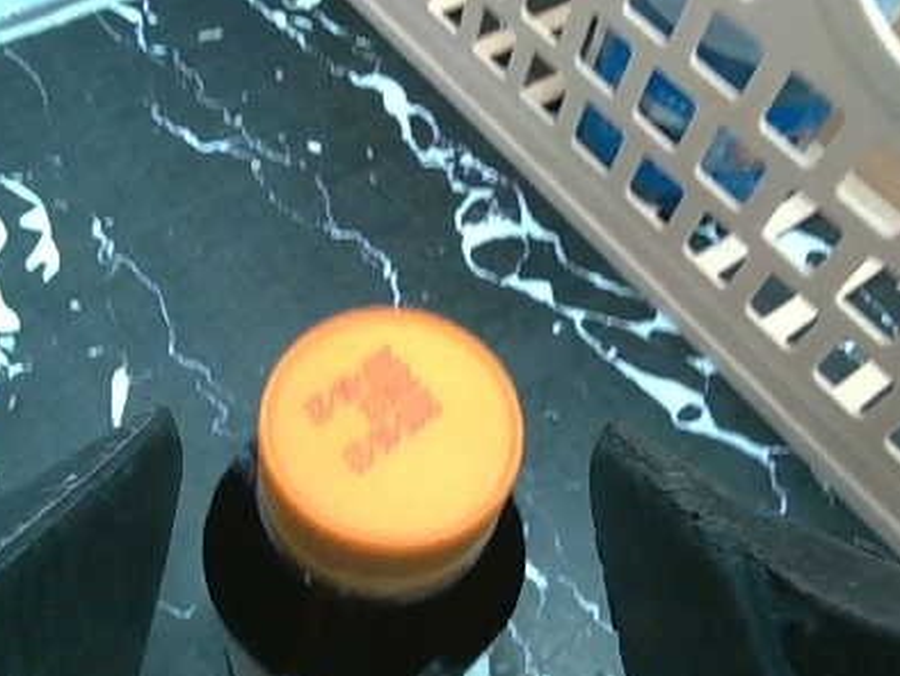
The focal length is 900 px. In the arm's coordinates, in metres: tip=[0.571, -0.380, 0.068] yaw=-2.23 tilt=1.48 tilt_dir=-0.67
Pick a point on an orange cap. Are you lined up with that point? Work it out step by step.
Orange cap: pixel (389, 412)
Where the gripper would land if lowered vertically: (354, 551)
Error right in the picture: about -0.004 m
Error up in the picture: about -0.022 m, after correcting for the viewing angle (in raw pixels, the point is above the landing spot)
Picture right, in the arm's axes = (cos(yaw), sin(yaw)) = (cos(-2.23), sin(-2.23)) = (-0.612, -0.790)
Picture up, in the arm's axes = (-sin(yaw), cos(yaw)) = (0.790, -0.612)
Move = error right * picture right + error up * picture up = -0.004 * (-0.612, -0.790) + (-0.022) * (0.790, -0.612) = (-0.015, 0.017) m
New position = tip + move = (0.571, -0.380) + (-0.015, 0.017) = (0.556, -0.363) m
Distance to move = sqrt((-0.015)^2 + 0.017^2) = 0.023 m
Lined up (within 0.02 m)? 0.023 >= 0.02, so no
